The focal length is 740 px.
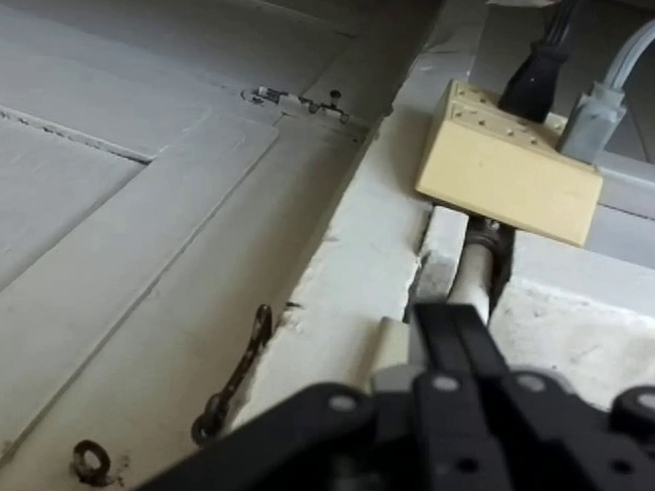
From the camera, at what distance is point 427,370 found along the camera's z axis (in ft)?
0.46

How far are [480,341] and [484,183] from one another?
0.23m

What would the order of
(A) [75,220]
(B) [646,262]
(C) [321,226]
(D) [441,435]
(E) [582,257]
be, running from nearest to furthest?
(D) [441,435], (E) [582,257], (C) [321,226], (A) [75,220], (B) [646,262]

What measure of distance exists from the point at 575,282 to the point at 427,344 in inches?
7.76

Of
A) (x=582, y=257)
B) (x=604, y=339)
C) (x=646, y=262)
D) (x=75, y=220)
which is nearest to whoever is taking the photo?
(x=604, y=339)

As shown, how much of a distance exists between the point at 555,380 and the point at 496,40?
0.68m

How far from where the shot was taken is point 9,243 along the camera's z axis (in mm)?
363

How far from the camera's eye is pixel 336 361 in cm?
25.2

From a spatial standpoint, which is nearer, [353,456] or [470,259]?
[353,456]

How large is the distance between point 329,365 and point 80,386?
0.11 m

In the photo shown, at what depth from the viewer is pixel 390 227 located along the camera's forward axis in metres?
0.34

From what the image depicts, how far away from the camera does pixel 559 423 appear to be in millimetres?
114

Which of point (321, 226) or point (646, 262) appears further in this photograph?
point (646, 262)

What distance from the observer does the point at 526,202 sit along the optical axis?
1.186 feet

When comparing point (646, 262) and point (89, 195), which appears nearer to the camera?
point (89, 195)

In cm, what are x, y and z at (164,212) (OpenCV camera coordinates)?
(-9.3, -1.9, 41.7)

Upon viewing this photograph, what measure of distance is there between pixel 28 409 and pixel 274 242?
0.602 feet

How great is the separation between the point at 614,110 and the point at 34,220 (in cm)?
29.8

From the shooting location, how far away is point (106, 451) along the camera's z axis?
0.27 metres

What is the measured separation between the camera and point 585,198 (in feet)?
1.20

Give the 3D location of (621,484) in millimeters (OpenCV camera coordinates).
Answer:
(37, 30, 94)

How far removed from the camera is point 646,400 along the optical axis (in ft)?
0.40

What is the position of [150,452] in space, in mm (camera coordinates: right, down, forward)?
(-68, 79, 277)
